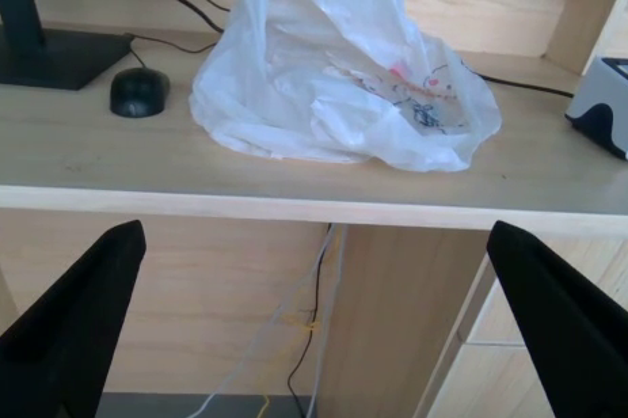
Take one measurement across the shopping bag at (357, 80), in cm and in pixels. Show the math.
Real size: about 29.4 cm
Endpoints: (203, 66), (493, 94)
Size in pixels = sqrt((493 - 203)^2 + (94 - 66)^2) = 291 px
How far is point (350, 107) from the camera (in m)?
0.30
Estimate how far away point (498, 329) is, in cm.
40.9
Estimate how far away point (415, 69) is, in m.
0.50
